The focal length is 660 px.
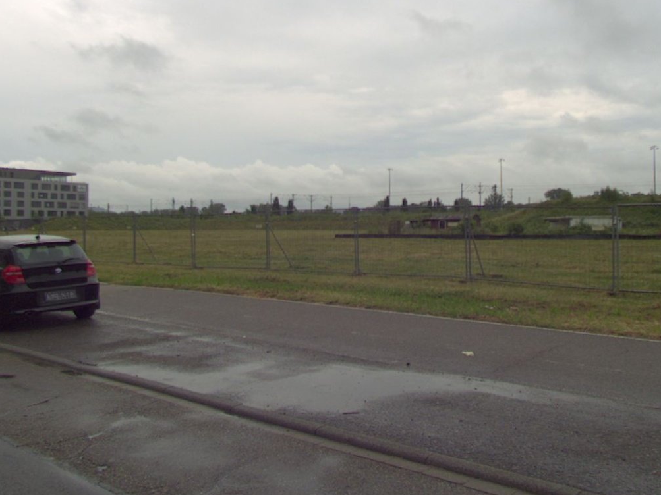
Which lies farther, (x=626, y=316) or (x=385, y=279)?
(x=385, y=279)

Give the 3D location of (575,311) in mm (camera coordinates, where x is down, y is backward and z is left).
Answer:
(1051, -11194, -4177)

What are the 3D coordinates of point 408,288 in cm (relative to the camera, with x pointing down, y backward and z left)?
(87, -1441, -171)

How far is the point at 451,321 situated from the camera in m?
10.5

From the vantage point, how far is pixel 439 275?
62.2 feet

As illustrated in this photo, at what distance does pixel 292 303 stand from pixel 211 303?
1710 mm

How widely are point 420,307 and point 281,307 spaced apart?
2595 mm

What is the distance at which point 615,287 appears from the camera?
1528cm

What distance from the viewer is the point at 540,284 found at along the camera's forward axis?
16.2 meters

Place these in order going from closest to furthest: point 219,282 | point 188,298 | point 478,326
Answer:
1. point 478,326
2. point 188,298
3. point 219,282

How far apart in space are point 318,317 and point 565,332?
390cm

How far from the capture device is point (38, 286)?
10047mm

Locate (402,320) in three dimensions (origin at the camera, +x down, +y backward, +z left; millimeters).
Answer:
(1122, -10416, -1140)

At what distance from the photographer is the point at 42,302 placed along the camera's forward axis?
9.94 m

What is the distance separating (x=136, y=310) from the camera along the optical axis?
1233 cm

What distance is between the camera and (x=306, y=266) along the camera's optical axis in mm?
24664

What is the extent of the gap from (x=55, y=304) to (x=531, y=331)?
7.13 meters

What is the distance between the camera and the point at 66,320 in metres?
11.1

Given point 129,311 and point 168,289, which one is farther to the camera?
point 168,289

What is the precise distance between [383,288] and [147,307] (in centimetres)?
524

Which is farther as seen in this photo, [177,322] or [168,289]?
[168,289]

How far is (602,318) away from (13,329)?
9358mm

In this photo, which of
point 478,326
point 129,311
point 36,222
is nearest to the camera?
point 478,326
